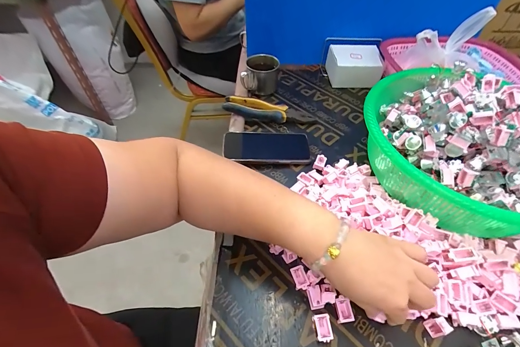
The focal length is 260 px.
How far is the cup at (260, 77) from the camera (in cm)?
62.0
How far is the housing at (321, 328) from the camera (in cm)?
31.5
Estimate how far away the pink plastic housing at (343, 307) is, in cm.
32.8
